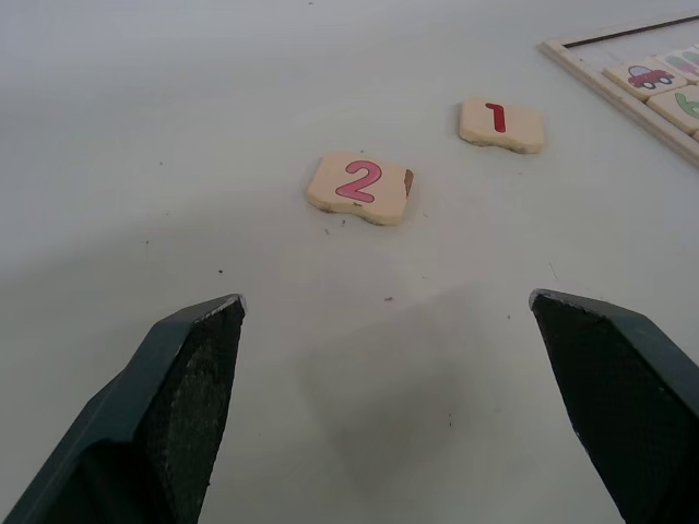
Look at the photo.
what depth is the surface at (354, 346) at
11.8 cm, roughly.
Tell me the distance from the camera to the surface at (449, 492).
I'd say 9.8 cm.
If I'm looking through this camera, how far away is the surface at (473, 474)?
About 10.0 cm from the camera.
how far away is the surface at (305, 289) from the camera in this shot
The depth is 12.8 cm.
